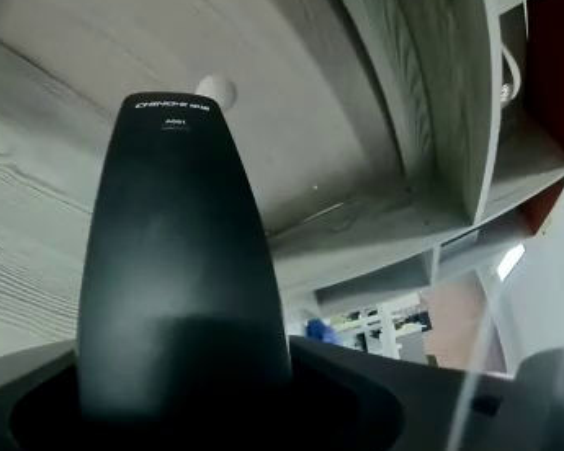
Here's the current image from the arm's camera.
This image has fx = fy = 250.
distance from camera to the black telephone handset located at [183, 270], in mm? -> 88
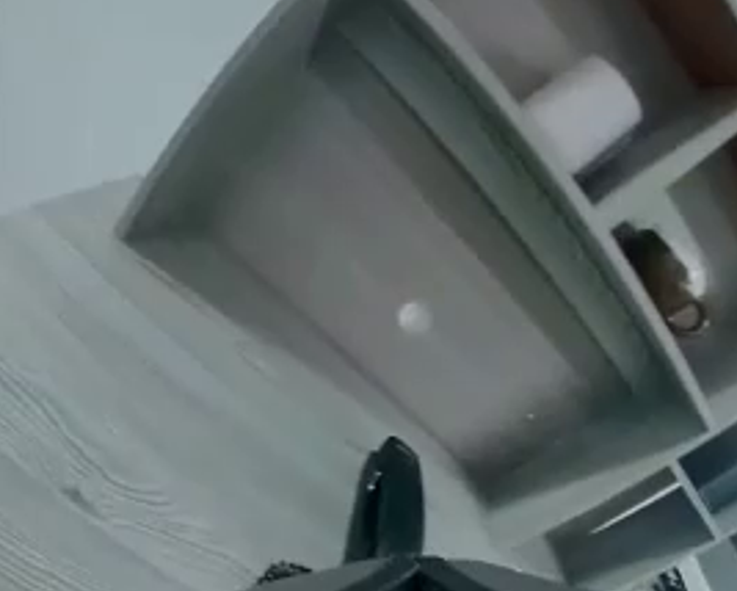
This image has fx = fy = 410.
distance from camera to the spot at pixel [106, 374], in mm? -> 292
